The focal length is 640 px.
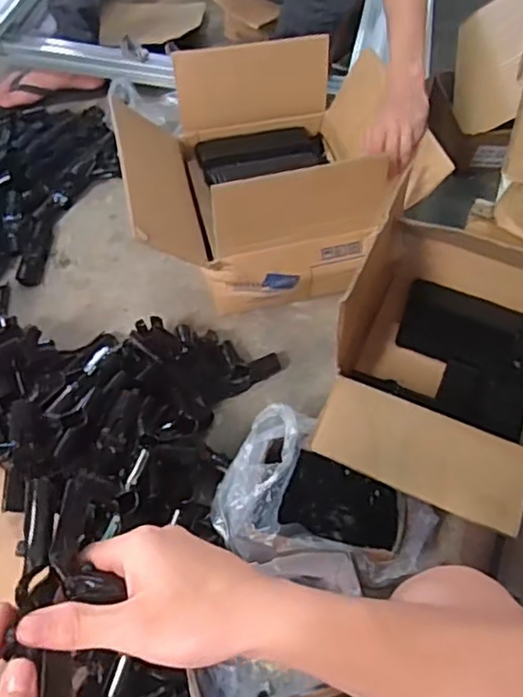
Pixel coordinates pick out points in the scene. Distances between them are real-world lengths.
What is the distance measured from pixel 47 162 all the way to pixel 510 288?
84.7 cm

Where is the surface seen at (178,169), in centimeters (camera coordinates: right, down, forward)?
(-13.5, -29.2, 107.1)

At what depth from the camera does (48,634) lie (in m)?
0.343

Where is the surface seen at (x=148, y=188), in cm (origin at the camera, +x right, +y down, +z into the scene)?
(-16.6, -23.5, 96.4)

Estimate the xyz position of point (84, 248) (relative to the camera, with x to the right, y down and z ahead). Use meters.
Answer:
(-0.313, -0.175, 1.158)

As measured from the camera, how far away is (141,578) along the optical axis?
365 millimetres

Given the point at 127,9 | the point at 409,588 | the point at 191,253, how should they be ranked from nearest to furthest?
the point at 409,588 → the point at 191,253 → the point at 127,9

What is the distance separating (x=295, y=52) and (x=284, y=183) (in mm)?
290

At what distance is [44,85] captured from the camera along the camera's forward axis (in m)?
1.328

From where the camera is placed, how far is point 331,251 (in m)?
1.008

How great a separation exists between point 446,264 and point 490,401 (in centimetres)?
24.2

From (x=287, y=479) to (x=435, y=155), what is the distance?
1.683ft

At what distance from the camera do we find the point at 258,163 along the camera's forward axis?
1.120 metres

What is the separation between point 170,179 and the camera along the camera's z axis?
3.381 feet

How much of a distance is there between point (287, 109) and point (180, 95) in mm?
185

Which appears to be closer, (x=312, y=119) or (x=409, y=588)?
(x=409, y=588)

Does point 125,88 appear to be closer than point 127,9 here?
Yes

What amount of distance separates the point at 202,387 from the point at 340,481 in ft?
0.819

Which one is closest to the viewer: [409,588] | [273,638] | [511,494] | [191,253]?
[273,638]

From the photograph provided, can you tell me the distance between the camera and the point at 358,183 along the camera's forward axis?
0.952 meters

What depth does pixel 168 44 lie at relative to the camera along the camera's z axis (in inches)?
53.46

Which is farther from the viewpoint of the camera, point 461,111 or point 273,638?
point 461,111

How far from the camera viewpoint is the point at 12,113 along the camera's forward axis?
4.312 ft
